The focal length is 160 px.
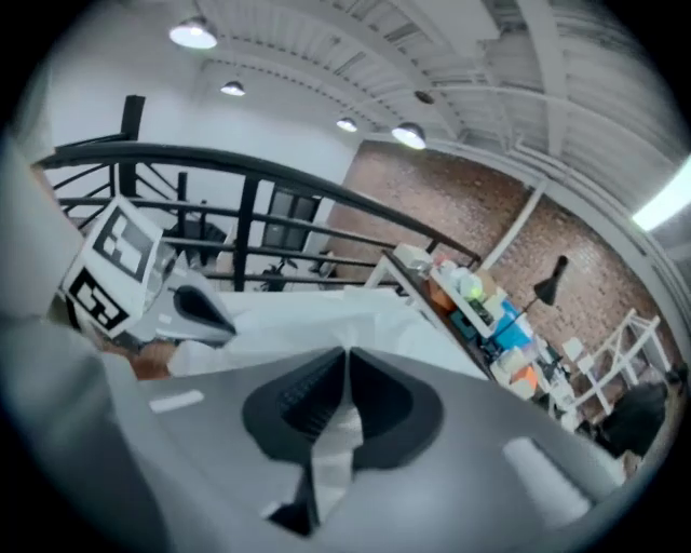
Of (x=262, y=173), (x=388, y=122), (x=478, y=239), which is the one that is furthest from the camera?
(x=388, y=122)

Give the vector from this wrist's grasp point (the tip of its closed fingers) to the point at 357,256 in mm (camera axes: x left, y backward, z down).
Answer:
(-308, -4608, -424)

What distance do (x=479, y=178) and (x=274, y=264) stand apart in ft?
18.790

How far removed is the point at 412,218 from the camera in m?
1.002

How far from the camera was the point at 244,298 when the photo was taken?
0.323 m

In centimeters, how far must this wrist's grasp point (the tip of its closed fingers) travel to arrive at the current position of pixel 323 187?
68.2

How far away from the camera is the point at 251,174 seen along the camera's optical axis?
1.649ft

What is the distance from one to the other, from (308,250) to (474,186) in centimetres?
563.4

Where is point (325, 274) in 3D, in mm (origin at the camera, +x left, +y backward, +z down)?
(807, -5909, 207)

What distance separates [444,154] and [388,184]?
161.8 cm

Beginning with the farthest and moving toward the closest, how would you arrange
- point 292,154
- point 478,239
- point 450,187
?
point 292,154 → point 450,187 → point 478,239

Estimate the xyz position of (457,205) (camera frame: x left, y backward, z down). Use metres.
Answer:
(-1.994, -2.527, -1.154)

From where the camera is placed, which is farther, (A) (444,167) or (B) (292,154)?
(B) (292,154)

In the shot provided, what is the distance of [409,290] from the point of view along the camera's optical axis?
2.658 ft

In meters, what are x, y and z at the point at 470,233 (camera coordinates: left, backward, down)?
(-2.065, -2.335, -0.596)

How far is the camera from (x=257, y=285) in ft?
14.251

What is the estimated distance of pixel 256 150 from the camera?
3906 millimetres

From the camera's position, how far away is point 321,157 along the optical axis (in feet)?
16.262

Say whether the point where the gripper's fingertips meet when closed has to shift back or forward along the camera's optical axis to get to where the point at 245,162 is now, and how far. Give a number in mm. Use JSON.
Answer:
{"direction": "forward", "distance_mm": 356}

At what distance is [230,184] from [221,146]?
3.889 ft

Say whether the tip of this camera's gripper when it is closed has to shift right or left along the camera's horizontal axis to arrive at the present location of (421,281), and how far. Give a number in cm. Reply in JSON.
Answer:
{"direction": "right", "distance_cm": 41.0}

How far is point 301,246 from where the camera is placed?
6552 millimetres

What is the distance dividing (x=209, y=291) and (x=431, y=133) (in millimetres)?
4732

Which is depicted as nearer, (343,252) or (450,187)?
(450,187)

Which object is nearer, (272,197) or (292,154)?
(292,154)

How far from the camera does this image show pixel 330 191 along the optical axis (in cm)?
67.6

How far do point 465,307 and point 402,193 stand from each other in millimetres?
3716
